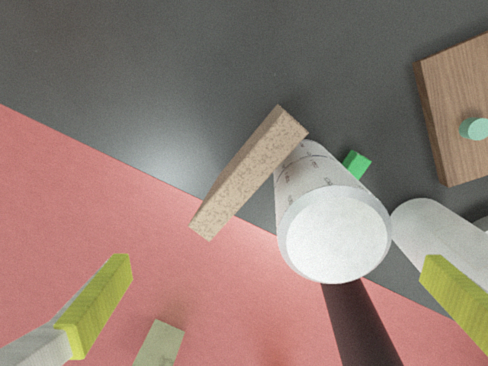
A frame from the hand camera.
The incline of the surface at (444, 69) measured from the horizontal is 0 deg.
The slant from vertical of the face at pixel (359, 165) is 90 deg.
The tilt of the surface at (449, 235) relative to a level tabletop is 90 deg.
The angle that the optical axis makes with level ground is 71 deg.
